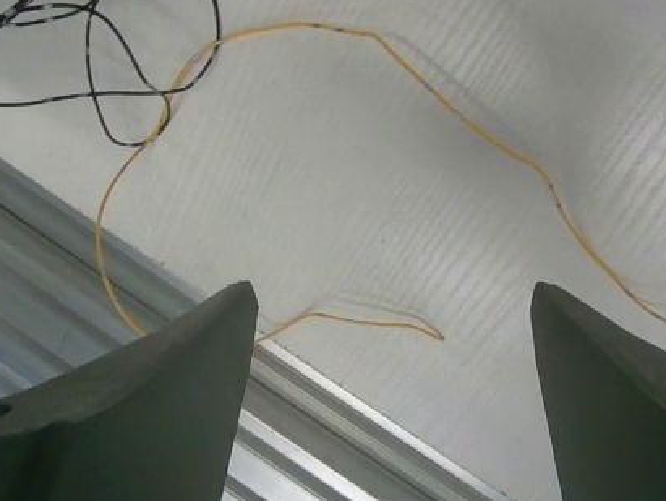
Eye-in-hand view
A string stretched from the spot at pixel (226, 195) to the spot at pixel (410, 227) would measure 86 mm.
Going straight from the spot at pixel (459, 151) to the spot at pixel (324, 294) covers 90 mm.
The spot at pixel (459, 151) and the spot at pixel (261, 498) differ in depth, and the closer of them is the spot at pixel (459, 151).
The range from the camera to the spot at pixel (183, 120) is 289 mm.
Measured from the camera, the spot at pixel (324, 294) is 293 mm away.
